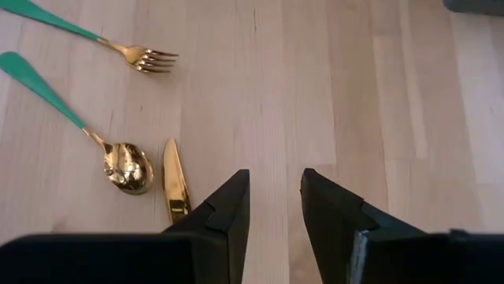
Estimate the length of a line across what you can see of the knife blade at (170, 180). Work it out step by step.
Real span ≈ 1.9 cm
Edges: (162, 182), (184, 177)
Span in the image = √((184 − 162)² + (182 − 177)²) = 23 px
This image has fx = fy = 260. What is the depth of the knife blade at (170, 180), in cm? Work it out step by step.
Distance = focal length × real span ÷ span in the image = 260 × 1.9 ÷ 23 = 21.5 cm
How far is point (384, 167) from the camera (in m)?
0.237
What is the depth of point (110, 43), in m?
0.227
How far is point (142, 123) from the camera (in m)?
0.220
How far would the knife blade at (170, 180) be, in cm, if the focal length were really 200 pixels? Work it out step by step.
Distance = focal length × real span ÷ span in the image = 200 × 1.9 ÷ 23 = 16.5 cm
